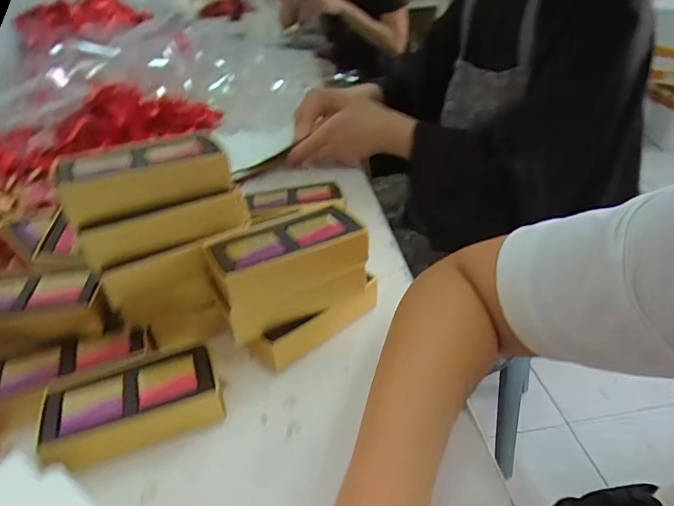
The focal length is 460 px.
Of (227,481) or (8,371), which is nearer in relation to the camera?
(227,481)

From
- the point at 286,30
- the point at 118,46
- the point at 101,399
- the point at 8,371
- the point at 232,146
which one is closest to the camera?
the point at 101,399

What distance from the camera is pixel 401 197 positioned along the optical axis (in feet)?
2.88

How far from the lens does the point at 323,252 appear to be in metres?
0.34

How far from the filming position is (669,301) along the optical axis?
21.5 cm

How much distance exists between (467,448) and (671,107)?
2.27 meters

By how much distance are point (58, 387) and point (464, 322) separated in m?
0.28

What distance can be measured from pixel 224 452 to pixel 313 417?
63mm

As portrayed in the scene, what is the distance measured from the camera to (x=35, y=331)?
35.7 cm

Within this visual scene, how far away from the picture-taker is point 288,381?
1.171ft

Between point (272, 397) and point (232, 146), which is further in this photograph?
point (232, 146)

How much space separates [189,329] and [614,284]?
307 millimetres

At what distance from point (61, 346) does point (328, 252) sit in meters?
0.23

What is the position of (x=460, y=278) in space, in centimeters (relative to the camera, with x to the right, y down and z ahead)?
(8.1, 1.6, 30.1)

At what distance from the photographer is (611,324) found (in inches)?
9.40

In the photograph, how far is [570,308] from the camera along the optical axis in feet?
0.82

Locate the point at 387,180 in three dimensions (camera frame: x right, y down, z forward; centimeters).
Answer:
(9.3, -13.3, 84.6)

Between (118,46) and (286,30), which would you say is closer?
(118,46)

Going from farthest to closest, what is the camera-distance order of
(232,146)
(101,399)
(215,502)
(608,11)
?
(232,146) → (608,11) → (101,399) → (215,502)

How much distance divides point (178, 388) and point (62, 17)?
111.7 centimetres

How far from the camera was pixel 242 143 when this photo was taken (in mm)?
803

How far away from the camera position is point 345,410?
335mm

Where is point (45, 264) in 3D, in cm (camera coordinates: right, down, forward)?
(-24.6, 1.0, 39.1)
